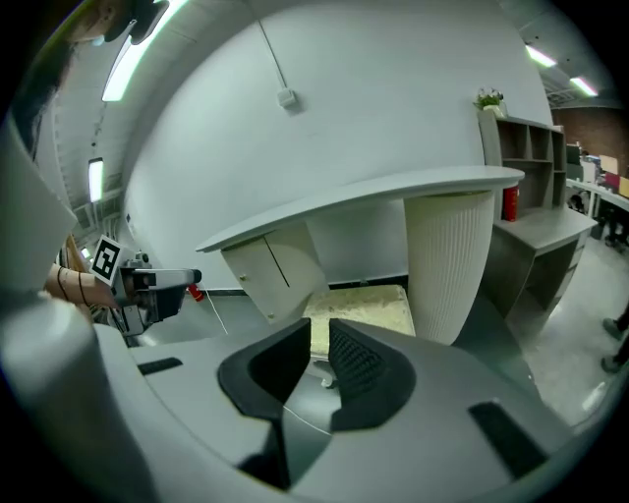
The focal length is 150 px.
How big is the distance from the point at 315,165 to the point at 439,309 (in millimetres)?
869

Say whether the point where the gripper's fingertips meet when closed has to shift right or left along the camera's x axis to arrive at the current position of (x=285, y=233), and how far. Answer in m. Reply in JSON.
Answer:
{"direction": "left", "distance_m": 0.105}

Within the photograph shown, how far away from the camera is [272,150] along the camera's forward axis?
0.771 meters

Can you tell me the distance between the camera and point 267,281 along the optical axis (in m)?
0.537

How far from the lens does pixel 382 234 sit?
0.873 metres

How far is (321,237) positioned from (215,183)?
925 millimetres

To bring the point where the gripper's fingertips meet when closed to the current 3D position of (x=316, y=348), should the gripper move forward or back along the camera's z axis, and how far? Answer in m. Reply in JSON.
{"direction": "forward", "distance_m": 0.251}

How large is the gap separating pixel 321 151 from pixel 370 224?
19.61 inches

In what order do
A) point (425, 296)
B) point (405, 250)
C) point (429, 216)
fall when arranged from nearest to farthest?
point (429, 216) < point (425, 296) < point (405, 250)

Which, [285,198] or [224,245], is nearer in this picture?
[224,245]

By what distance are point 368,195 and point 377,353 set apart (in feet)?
0.872

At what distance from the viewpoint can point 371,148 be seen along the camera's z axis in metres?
0.646

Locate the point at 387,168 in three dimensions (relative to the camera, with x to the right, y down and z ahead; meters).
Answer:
(0.364, -0.409, 0.667)

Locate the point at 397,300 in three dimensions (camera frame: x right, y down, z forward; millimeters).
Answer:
(246, 159, 407)

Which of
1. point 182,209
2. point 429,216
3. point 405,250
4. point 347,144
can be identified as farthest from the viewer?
point 182,209

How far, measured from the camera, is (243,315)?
1.265m

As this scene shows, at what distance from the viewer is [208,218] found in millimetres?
1139

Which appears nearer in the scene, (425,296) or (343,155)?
(425,296)

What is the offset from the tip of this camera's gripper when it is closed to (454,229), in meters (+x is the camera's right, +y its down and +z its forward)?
(0.349, -0.099, 0.182)

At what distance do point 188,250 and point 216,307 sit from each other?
76.8cm

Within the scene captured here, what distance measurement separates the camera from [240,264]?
1.633 feet

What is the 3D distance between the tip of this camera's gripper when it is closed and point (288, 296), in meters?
0.514

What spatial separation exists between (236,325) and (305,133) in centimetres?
156.4

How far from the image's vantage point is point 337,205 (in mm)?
300

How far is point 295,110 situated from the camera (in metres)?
0.639

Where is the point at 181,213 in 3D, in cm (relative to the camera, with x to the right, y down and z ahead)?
(-143.1, -36.4, 122.6)
